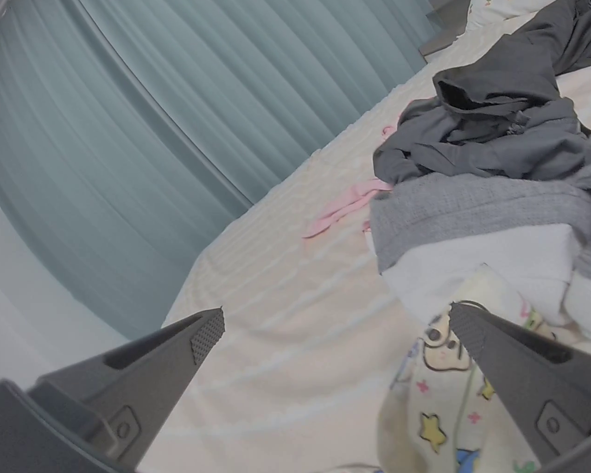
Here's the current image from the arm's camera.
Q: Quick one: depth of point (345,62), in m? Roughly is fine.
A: 1.00 m
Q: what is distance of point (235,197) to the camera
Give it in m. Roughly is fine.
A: 1.32 m
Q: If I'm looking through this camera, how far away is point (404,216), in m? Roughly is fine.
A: 0.19 m
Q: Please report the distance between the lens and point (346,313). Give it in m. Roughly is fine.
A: 0.26 m
